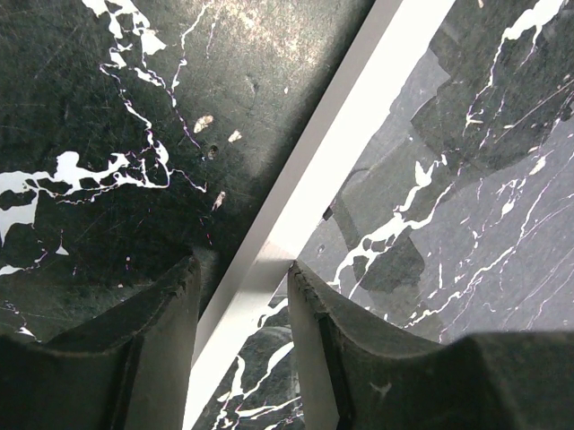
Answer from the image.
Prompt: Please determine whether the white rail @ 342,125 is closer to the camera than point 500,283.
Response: yes

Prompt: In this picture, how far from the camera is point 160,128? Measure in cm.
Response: approximately 11.8 cm

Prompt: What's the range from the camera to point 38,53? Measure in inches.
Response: approximately 3.8 in

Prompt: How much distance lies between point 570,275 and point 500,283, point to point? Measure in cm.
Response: approximately 5.3 cm

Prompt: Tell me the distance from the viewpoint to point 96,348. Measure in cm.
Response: approximately 6.1 cm

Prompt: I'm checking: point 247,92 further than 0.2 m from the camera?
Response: no

